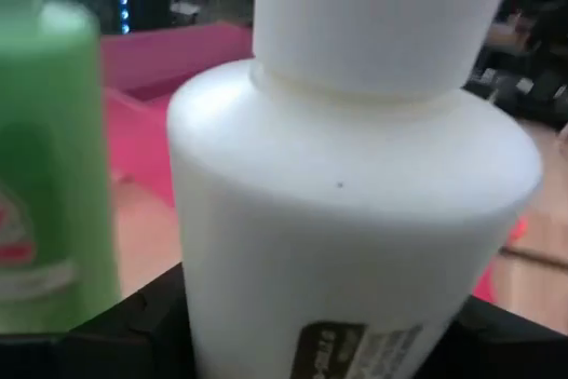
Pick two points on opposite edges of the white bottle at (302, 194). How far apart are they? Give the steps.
Physical size ~ 4.6 cm
Opposite edges: (176, 194), (530, 194)
Apparent size = 530 - 176 = 354 px
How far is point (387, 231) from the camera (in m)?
0.040
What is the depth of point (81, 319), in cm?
11.9
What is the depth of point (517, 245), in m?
0.276
